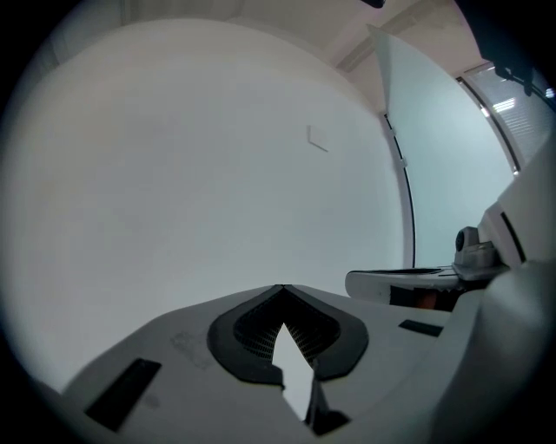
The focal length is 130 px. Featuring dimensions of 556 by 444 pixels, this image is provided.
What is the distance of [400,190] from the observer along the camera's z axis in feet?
2.583

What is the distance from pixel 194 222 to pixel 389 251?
2.908 ft

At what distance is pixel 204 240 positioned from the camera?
234mm

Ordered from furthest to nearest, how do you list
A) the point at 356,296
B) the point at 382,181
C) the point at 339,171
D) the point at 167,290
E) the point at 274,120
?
the point at 382,181, the point at 339,171, the point at 274,120, the point at 167,290, the point at 356,296

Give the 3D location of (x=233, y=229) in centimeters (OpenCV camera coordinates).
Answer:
(-9.8, 1.7, 26.3)

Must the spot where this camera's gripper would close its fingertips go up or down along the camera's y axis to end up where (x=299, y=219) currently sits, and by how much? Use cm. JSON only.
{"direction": "up", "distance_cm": 5.6}

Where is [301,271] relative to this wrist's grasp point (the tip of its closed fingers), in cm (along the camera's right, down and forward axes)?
(4.8, 8.0, 21.8)

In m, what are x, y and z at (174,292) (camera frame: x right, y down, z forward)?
(-0.204, 0.138, 0.193)

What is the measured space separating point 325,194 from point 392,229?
59.3cm

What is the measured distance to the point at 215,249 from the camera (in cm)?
24.2

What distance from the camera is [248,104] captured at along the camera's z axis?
0.308 metres

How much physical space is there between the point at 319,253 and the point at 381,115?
1.528 meters

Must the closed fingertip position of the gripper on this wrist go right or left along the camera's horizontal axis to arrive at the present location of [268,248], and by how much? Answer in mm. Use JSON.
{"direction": "left", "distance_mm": 34}

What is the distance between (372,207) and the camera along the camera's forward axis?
0.542 m

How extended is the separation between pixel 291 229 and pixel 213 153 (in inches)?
10.09

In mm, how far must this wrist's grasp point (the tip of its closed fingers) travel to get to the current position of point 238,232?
186

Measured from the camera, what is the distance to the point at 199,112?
24.5 cm

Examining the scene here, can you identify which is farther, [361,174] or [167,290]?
[361,174]

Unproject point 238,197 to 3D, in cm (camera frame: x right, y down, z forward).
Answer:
(-9.1, -5.2, 27.5)

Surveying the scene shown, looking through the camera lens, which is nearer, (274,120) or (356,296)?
(356,296)

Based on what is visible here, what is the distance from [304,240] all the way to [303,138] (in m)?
0.325

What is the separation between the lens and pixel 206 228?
239mm

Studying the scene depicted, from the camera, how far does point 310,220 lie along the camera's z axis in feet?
1.169

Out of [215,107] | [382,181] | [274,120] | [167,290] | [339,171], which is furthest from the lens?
[382,181]

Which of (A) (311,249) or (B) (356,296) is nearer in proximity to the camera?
(B) (356,296)

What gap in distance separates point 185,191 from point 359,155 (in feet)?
2.310

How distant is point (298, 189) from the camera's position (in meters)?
0.348
